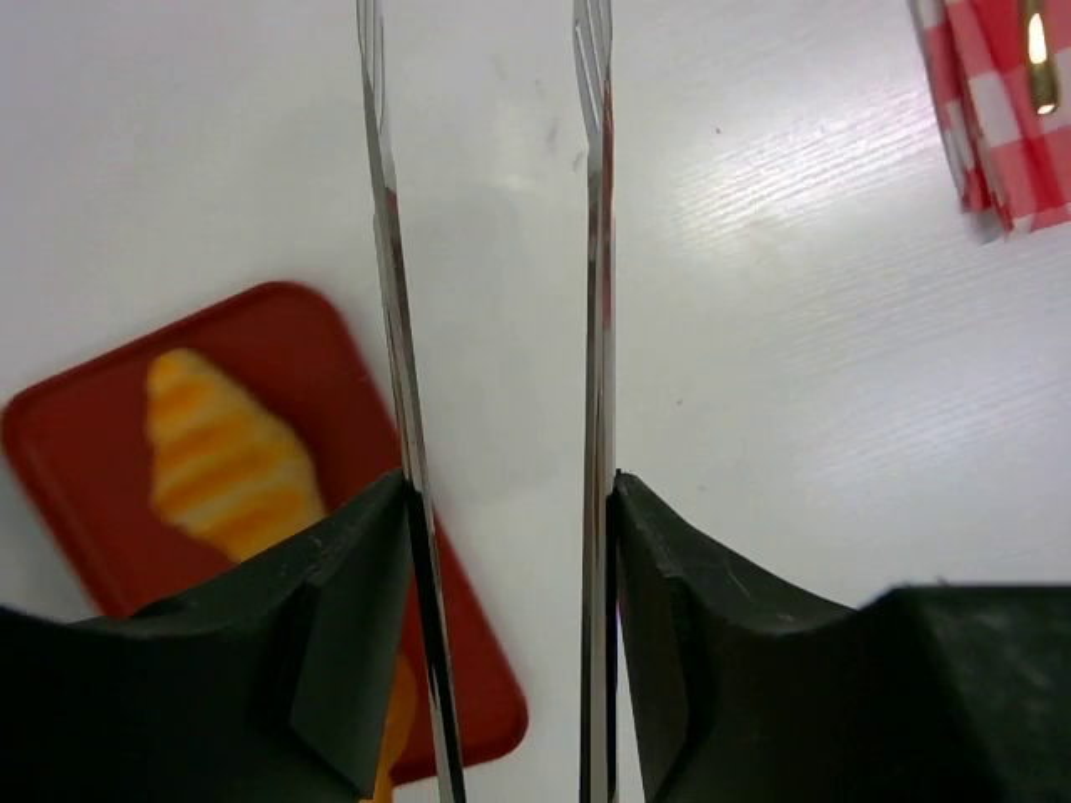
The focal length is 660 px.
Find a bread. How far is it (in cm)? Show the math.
Pixel: (226, 460)
Edge pixels: (166, 523), (264, 408)
Size in the image = √((264 - 166)² + (523 - 408)²) = 151 px
True size ≈ 8.3 cm
Distance from the camera = focal length × true size / size in the image = 660 × 8.3 / 151 = 36.3 cm
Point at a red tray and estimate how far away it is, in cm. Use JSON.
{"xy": [327, 360], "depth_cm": 34.0}
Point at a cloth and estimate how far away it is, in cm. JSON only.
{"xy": [1004, 117], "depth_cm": 28.5}
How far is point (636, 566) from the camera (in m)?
0.109
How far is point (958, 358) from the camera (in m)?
0.319
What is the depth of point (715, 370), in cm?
32.9
